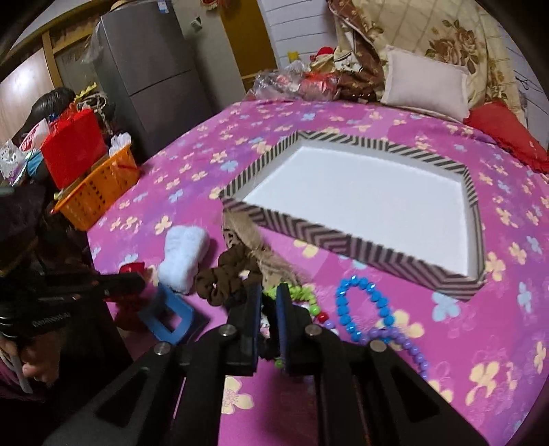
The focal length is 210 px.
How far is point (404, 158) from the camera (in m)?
0.281
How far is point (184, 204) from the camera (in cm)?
36.6
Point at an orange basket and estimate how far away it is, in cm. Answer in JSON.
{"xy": [117, 174], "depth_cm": 48.3}
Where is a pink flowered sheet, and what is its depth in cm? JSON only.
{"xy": [266, 415], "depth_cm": 12.3}
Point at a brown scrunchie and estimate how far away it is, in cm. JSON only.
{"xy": [216, 284], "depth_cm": 19.1}
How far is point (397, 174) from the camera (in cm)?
27.6
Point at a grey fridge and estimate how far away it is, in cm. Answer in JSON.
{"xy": [166, 98], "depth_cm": 105.5}
